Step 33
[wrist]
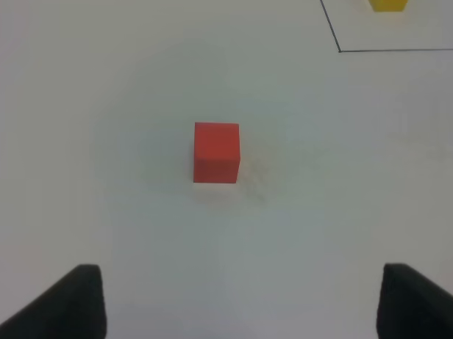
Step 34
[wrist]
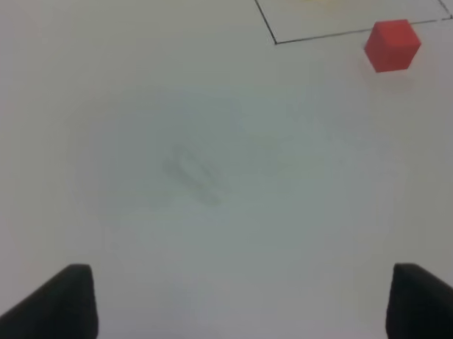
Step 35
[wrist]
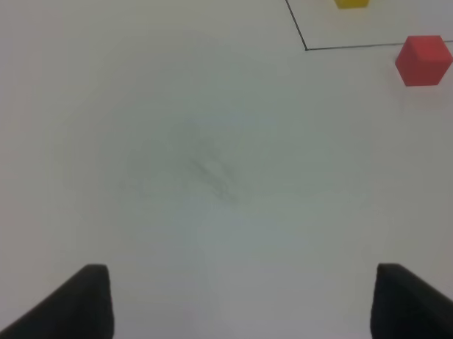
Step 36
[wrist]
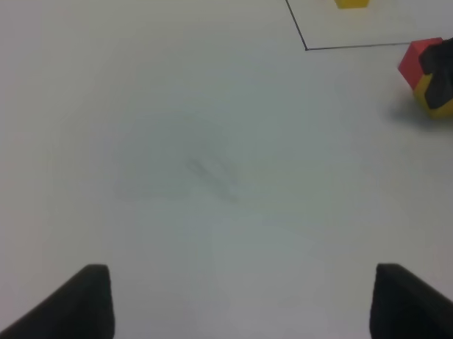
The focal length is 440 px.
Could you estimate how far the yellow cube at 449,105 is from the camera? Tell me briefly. 0.421 m from the camera.
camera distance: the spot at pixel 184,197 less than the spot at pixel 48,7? yep
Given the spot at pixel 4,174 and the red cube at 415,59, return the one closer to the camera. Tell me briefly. The spot at pixel 4,174.
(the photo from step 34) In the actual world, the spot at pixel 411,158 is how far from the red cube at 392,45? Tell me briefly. They're about 0.115 m apart.
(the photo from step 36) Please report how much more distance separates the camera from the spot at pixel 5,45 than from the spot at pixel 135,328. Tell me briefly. The spot at pixel 5,45 sits 0.327 m further back.
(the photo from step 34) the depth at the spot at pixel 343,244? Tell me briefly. The camera is 0.356 m from the spot at pixel 343,244.
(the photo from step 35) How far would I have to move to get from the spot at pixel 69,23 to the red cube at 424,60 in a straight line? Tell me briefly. Roughly 0.356 m in a straight line.
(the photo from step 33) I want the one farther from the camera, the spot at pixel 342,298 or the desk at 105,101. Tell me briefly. The desk at 105,101 is the farther one.
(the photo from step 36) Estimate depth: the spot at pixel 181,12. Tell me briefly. 0.488 m, roughly.
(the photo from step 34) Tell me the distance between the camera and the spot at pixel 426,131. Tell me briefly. Around 0.424 m.
